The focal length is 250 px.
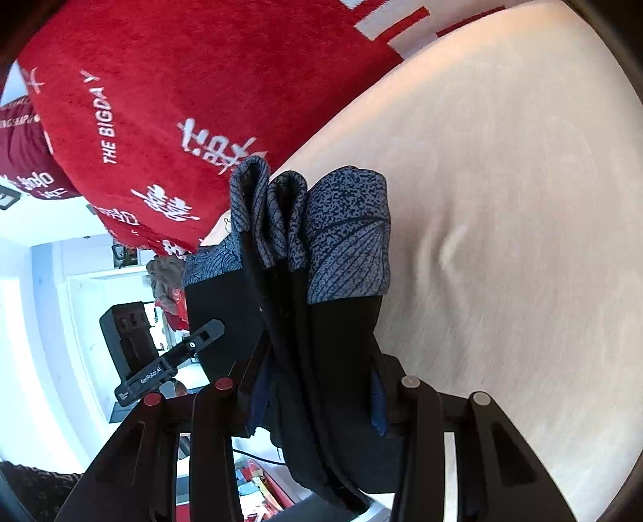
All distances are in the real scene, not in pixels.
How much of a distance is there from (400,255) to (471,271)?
5.7 cm

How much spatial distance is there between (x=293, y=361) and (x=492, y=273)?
0.381 feet

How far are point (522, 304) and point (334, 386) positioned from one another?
0.107 m

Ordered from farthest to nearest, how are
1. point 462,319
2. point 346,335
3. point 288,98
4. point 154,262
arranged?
point 154,262, point 288,98, point 462,319, point 346,335

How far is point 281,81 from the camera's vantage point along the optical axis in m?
0.170

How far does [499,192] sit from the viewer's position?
0.106 m

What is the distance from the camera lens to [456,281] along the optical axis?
0.134 meters

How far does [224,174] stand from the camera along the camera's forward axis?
1.330 ft

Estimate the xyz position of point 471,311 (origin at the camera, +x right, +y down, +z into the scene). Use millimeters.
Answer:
(92, 22, 125)

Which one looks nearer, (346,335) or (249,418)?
(249,418)

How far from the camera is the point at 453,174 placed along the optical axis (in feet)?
0.428

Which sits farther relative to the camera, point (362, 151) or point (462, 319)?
point (362, 151)

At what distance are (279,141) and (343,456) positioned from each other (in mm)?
307

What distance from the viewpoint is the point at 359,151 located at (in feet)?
0.650

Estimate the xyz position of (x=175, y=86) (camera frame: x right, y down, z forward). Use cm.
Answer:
(-14.6, -19.4, 17.0)

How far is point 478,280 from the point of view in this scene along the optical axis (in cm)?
12.1

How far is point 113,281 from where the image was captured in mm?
2567

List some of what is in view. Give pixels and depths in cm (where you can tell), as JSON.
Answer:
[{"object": "patterned band", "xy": [345, 232]}, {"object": "cream sheet", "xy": [502, 200], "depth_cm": 10.5}]
